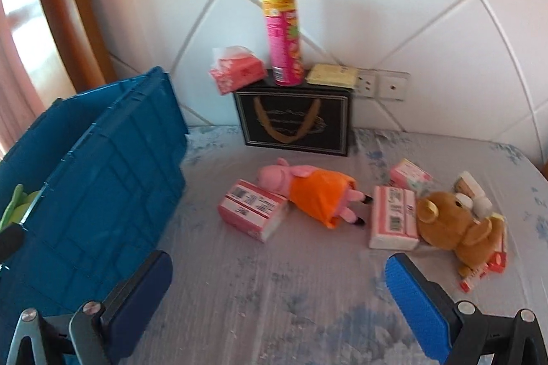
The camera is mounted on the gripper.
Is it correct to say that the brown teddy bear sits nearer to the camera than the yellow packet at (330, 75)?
yes

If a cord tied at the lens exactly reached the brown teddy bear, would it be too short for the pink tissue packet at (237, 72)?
yes

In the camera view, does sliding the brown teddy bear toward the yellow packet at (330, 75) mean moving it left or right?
left

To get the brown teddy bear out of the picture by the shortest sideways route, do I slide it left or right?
right

